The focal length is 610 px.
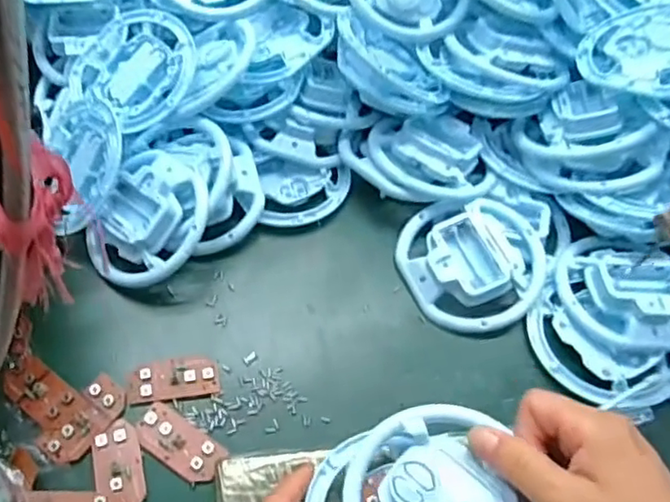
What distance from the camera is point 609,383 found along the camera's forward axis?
1.418ft

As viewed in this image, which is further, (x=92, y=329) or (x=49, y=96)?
(x=49, y=96)

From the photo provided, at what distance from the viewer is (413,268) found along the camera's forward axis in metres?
0.461

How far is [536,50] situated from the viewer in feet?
1.673

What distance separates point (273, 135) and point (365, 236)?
11.1cm

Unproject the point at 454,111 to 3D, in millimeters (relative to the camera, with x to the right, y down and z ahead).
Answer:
(95, -113, 517)

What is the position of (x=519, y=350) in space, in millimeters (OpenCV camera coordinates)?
(129, 71, 451)

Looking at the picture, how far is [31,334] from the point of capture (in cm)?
40.2

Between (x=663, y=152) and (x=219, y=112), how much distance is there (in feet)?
1.086

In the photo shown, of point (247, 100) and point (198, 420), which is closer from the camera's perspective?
point (198, 420)

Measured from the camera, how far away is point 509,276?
0.447 metres

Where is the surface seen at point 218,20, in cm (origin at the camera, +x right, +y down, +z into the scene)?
(-9.7, -18.9, 50.3)

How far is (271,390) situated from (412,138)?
0.729 feet

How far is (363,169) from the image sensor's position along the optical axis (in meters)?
0.490

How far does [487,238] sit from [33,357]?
1.077ft

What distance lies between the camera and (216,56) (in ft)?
1.561

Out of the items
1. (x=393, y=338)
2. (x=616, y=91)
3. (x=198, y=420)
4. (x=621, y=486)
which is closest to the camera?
(x=621, y=486)

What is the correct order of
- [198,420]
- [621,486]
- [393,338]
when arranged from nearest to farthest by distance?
[621,486] → [198,420] → [393,338]

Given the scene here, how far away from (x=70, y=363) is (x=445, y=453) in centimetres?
24.8

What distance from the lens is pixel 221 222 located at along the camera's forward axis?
1.509 feet

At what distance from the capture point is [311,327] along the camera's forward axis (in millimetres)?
437

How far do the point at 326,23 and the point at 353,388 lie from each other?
29.3 cm

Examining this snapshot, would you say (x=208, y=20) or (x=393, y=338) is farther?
(x=208, y=20)
